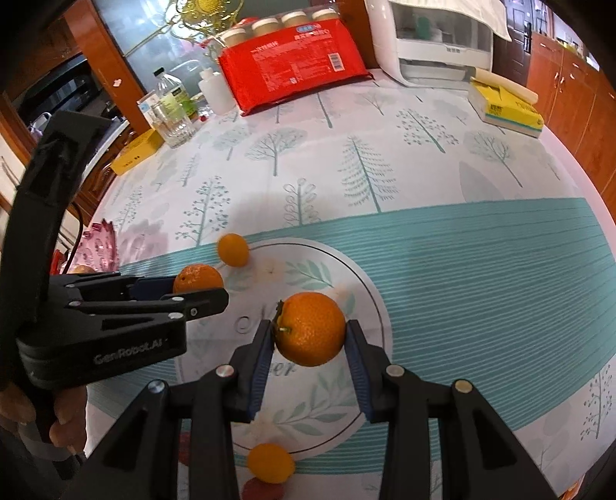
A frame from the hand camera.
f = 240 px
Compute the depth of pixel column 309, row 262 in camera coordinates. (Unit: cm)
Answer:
about 21.5 centimetres
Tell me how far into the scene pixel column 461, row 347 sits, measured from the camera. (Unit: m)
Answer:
about 0.149 metres
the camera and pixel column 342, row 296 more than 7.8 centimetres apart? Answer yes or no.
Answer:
yes
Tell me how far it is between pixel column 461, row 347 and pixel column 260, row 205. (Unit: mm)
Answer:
about 251 millimetres
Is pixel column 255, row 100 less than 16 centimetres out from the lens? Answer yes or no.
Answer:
no
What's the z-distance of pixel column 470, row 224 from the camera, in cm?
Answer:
about 19.3 centimetres
